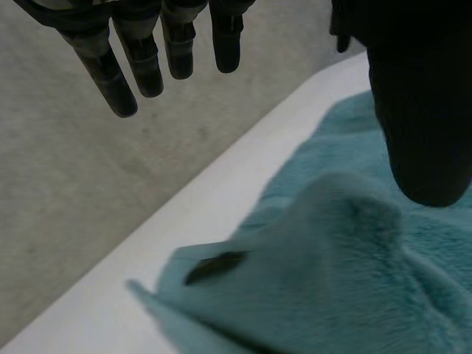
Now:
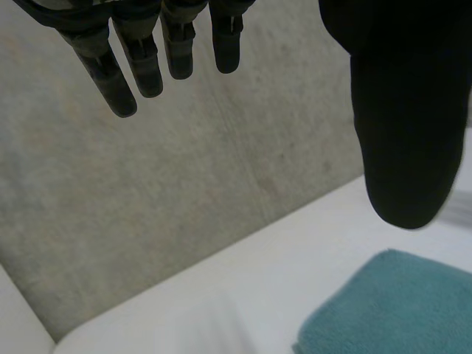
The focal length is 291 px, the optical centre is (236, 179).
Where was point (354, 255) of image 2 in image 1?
[241, 210]
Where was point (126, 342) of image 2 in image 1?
out of view
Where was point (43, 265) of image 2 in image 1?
out of view
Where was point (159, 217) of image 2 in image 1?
out of view
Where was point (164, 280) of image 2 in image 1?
[23, 327]
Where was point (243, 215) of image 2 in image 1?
[115, 211]
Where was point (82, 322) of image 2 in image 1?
out of view
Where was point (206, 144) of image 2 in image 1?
[35, 135]
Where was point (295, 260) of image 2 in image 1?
[179, 240]
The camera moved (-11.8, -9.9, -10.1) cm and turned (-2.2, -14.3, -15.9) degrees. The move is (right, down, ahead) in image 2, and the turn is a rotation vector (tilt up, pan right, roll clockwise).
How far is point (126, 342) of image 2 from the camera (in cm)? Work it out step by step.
Match in image 1: out of view, so can't triangulate
Estimated depth ~ 54.6 cm
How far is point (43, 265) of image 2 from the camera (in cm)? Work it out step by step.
Match in image 1: out of view, so can't triangulate
Estimated depth ~ 62.3 cm
